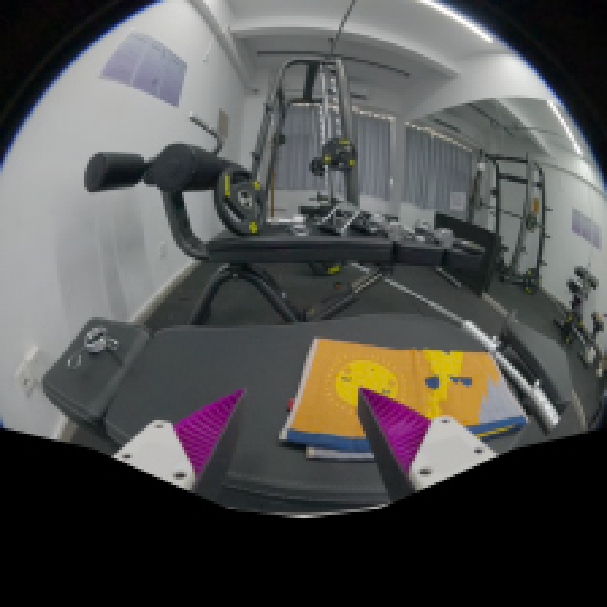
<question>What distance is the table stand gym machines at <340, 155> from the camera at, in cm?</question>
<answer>175.3 cm</answer>
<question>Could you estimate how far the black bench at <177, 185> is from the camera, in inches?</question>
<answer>19.1 in</answer>
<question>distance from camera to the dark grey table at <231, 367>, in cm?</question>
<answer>32.6 cm</answer>
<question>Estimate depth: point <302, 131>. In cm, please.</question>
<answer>353.9 cm</answer>
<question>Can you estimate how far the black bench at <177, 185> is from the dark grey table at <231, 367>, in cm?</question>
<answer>47.5 cm</answer>
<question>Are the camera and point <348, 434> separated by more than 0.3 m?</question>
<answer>nope</answer>
